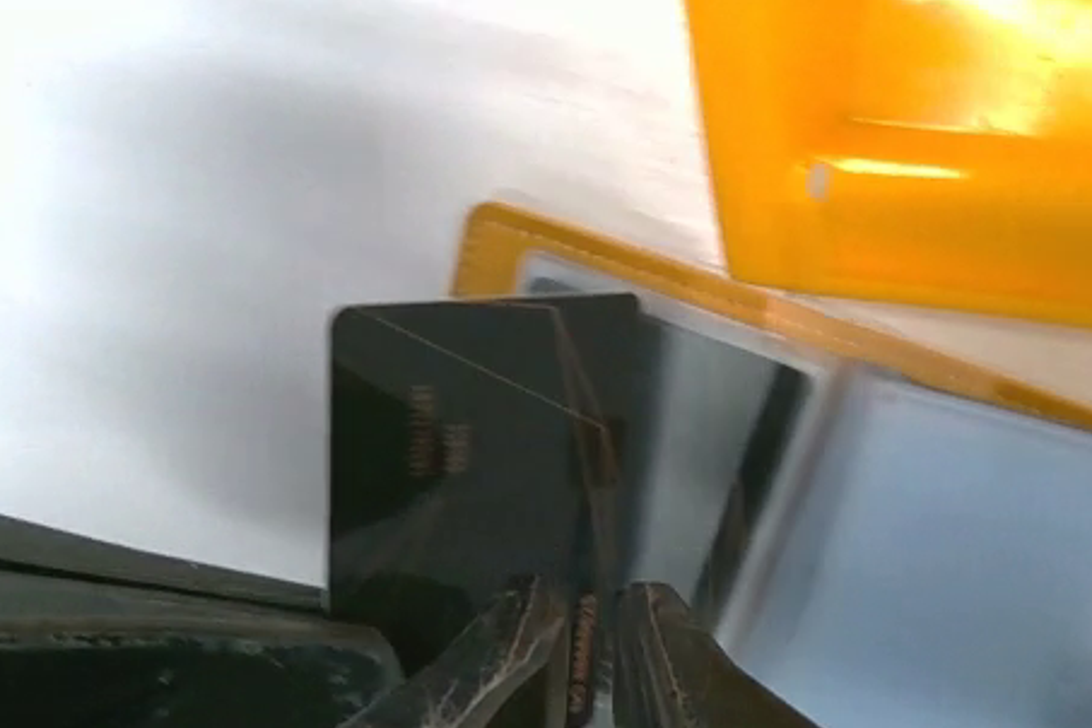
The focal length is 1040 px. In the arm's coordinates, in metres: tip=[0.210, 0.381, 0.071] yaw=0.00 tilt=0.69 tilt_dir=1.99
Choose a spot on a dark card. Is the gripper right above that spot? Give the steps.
Dark card: pixel (480, 398)
Going straight down, the gripper lands at: (678, 500)
Error right in the picture ≈ -0.020 m
Error up in the picture ≈ 0.026 m
Picture right, in the arm's axes = (cos(yaw), sin(yaw)) = (cos(0.00), sin(0.00)) = (1.000, 0.000)
Picture up, in the arm's axes = (-sin(yaw), cos(yaw)) = (0.000, 1.000)
Move = error right × picture right + error up × picture up = -0.020 × (1.000, 0.000) + 0.026 × (0.000, 1.000) = (-0.020, 0.026) m
New position = tip + move = (0.210, 0.381) + (-0.020, 0.026) = (0.190, 0.407) m
Length of the move = √((-0.020)² + 0.026²) = 0.033 m
Lined up (within 0.02 m)? 0.033 ≥ 0.02, so no
